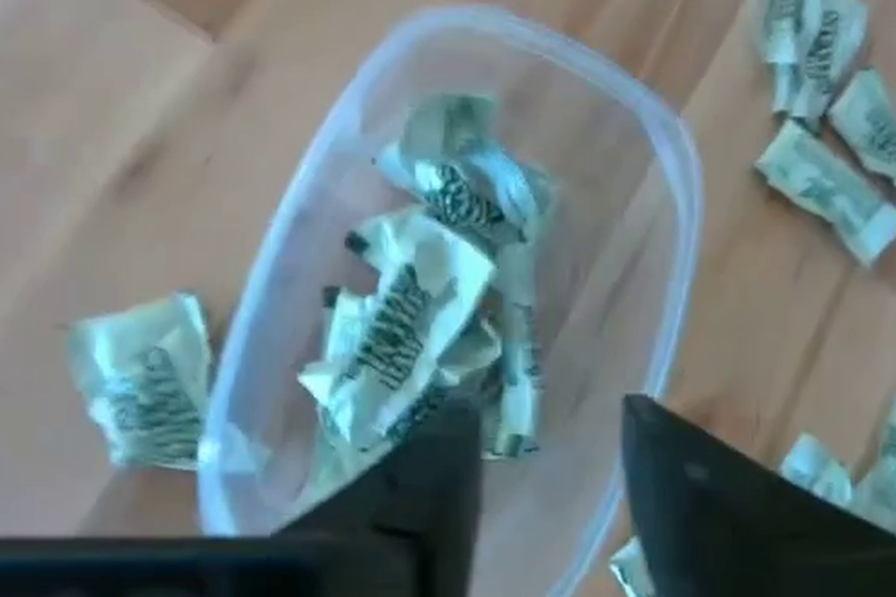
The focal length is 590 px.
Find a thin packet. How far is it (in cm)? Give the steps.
Pixel: (136, 347)
Edge pixels: (127, 311), (173, 467)
Apparent size = sqrt((173 - 127)**2 + (467 - 311)**2) = 163 px
Physical size ~ 4.3 cm
Distance = focal length * physical size / apparent size = 590 * 4.3 / 163 = 15.6 cm
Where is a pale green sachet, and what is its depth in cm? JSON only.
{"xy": [867, 120], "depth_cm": 22.9}
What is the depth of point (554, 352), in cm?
19.1
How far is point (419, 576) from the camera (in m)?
0.06
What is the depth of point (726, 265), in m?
0.21
